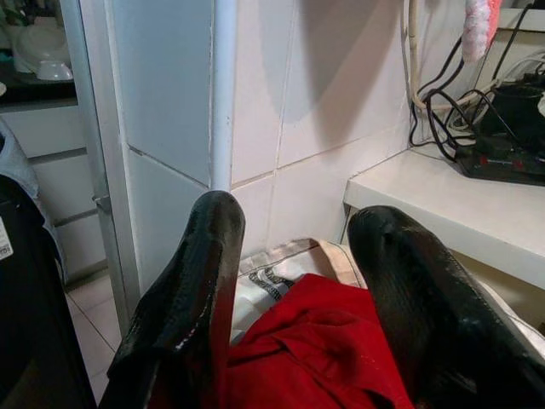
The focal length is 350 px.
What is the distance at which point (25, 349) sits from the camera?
1.451ft

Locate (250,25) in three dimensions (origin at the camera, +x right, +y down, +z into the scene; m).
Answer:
(-0.013, -0.120, 0.234)

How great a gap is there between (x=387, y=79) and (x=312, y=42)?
19.0 cm

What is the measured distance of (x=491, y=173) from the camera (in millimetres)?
522

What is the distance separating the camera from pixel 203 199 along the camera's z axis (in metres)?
0.098

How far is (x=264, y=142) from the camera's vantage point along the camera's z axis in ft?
0.980

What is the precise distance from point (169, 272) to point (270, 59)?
23.0 centimetres

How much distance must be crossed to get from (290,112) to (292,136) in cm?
2.6

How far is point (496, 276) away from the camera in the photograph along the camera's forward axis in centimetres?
38.6

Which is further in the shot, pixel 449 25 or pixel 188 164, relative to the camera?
pixel 449 25

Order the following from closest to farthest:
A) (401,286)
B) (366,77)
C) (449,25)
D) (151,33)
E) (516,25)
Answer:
(401,286) < (151,33) < (366,77) < (449,25) < (516,25)

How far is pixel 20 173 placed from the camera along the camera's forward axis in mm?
366

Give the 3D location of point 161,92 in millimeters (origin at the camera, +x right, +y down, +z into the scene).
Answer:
(-87, -86, 276)

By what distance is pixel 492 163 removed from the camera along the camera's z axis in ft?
1.706

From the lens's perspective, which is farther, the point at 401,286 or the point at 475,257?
the point at 475,257

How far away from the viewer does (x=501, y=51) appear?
2.428 feet

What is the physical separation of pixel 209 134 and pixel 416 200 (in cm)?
30.2

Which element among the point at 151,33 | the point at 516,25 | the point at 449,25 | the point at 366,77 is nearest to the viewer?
the point at 151,33

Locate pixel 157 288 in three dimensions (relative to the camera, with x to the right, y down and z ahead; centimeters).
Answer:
(-2.1, 1.7, 6.5)

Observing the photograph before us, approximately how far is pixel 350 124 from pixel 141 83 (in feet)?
0.779

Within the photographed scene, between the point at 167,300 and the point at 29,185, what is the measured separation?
0.405 metres

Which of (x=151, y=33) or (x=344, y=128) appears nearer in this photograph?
(x=151, y=33)

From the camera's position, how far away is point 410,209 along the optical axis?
16.95 inches
